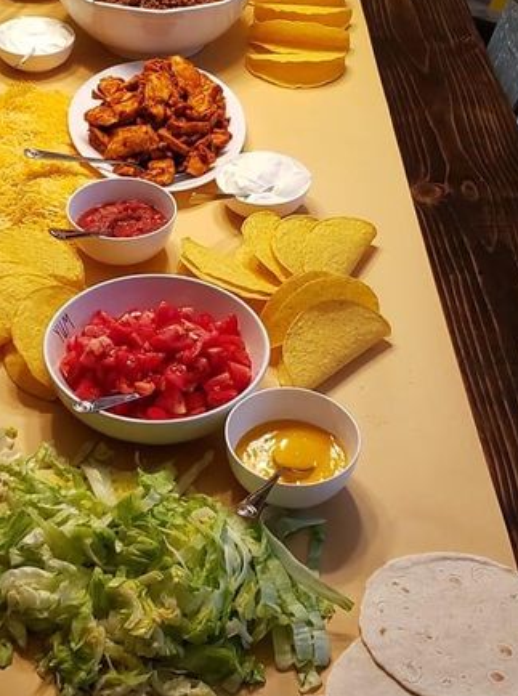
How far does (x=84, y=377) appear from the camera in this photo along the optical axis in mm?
1230

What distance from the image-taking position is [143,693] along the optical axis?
1.03m

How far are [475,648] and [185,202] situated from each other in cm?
75

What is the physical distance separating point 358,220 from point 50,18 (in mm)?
739

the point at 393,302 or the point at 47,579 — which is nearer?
the point at 47,579

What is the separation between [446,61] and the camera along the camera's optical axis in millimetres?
1943

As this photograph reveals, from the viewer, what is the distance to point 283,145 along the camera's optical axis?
1719mm

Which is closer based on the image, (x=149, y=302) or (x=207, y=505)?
(x=207, y=505)

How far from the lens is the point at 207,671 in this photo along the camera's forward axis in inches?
40.9

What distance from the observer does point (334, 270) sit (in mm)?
1448

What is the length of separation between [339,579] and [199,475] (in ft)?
0.58

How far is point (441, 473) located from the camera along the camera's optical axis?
4.10ft

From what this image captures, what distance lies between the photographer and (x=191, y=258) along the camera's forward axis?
1.45 meters

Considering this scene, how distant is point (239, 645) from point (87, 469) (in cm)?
25

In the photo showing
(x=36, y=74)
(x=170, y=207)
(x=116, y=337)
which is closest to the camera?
(x=116, y=337)

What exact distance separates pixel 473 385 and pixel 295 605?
0.39 m

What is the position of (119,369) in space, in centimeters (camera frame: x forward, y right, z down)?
(122, -14, 2)

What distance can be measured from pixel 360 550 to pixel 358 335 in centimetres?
27

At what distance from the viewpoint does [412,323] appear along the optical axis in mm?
1423

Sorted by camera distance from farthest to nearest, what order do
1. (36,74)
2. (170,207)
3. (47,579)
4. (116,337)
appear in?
1. (36,74)
2. (170,207)
3. (116,337)
4. (47,579)

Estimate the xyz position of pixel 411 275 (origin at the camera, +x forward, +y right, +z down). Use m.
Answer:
(1.49, 0.19, -0.09)

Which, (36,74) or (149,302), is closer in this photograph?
(149,302)

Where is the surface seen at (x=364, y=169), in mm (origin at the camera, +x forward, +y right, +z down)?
(1680, 146, -249)
